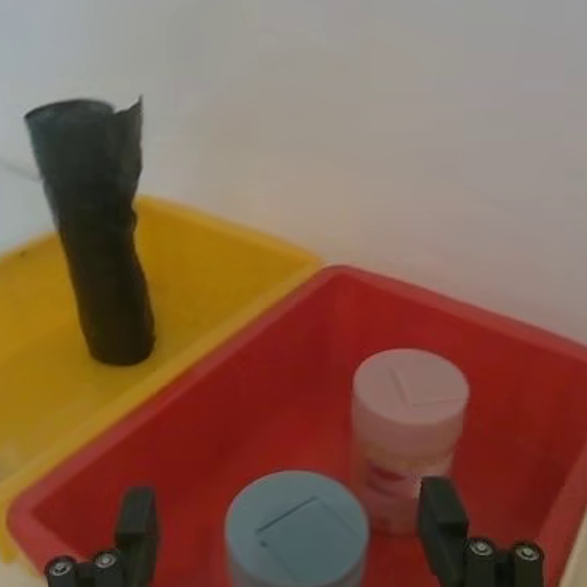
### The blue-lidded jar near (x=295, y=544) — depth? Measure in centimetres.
21.7 cm.

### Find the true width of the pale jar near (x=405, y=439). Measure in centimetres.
4.6 cm.

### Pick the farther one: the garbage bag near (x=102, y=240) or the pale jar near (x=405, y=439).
The garbage bag.

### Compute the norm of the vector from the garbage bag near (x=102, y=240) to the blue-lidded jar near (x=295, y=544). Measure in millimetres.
217 mm.

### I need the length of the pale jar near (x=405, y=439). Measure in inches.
3.6 in.

